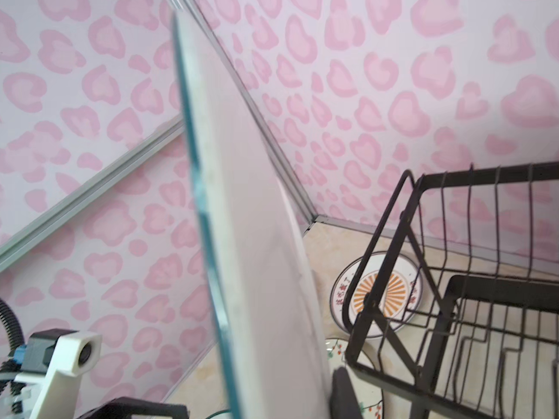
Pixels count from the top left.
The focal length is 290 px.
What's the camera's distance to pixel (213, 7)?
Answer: The depth is 609mm.
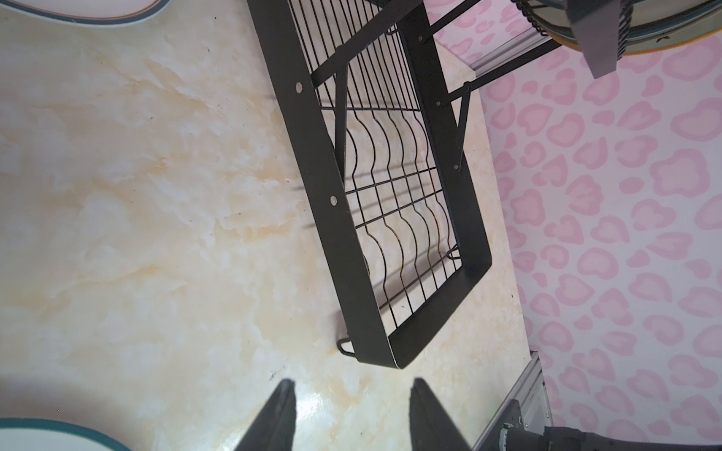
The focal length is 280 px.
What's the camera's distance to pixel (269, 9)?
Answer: The depth is 247mm.
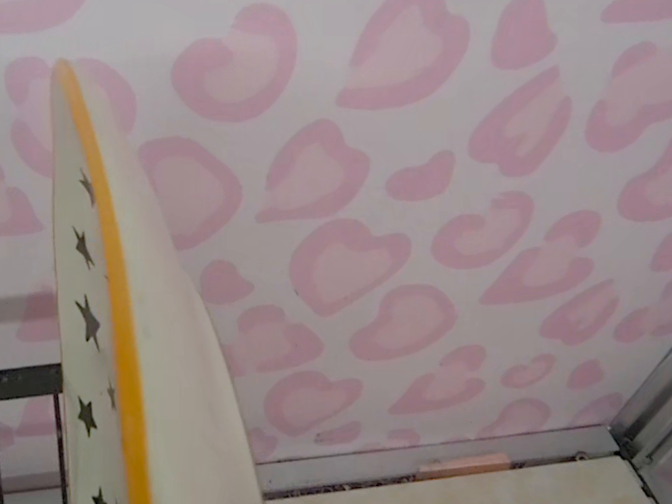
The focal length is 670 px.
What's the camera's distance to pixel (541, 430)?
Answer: The depth is 629mm.
